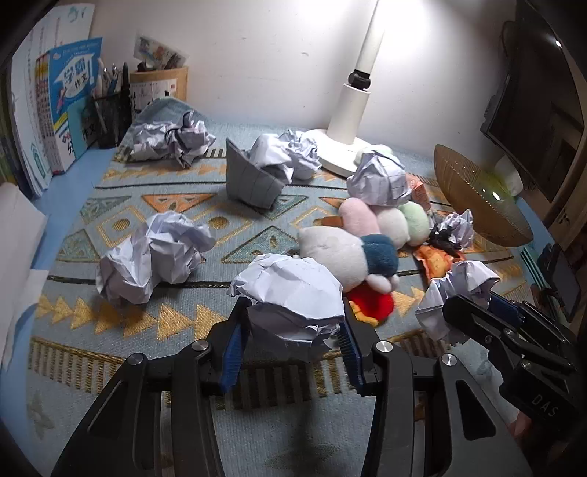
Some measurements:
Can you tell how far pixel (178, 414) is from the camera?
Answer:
Approx. 1.7 in
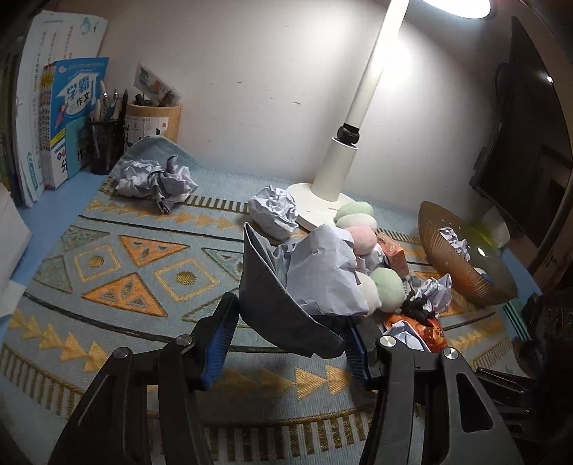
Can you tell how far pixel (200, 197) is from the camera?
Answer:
Approx. 11.8 in
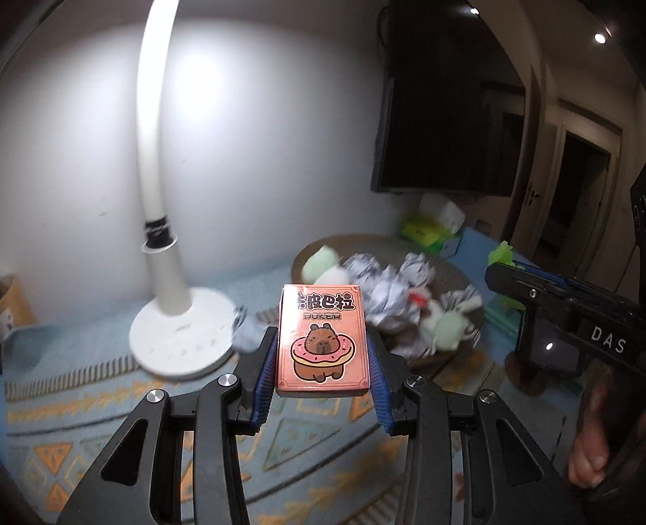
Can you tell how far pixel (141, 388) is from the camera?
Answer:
Approx. 8.1 in
